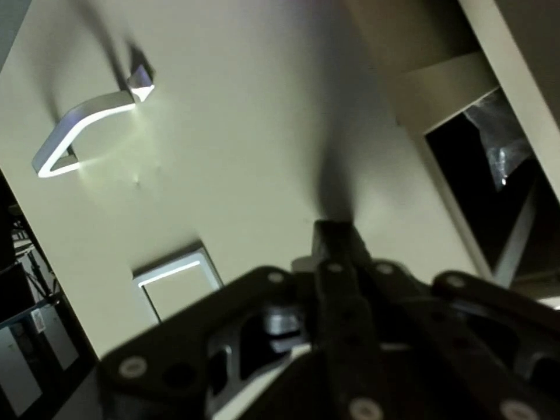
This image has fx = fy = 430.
distance from the surface at (533, 293) to the surface at (499, 132)? Reply in plain English.
Answer:
The distance separating the surface at (533, 293) and the surface at (499, 132) is roughly 111 millimeters.
Camera-to-surface at (543, 276) range? Reply in plain English.
Answer:
Relative to the camera, the surface at (543, 276) sits at a depth of 304 millimeters.
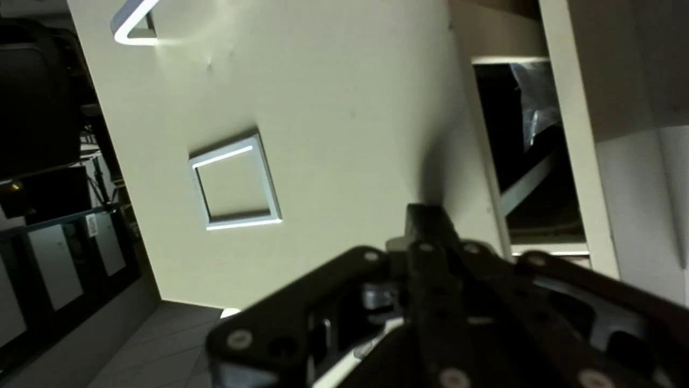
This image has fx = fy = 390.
distance from the surface at (558, 34) to the surface at (544, 91)? Reply in plain English.
Answer:
The distance separating the surface at (558, 34) and the surface at (544, 91) is roughly 51 millimeters.
Camera-to-surface at (502, 299) range? Reply in plain English.
Answer:
Relative to the camera, the surface at (502, 299) sits at a depth of 95 millimeters.
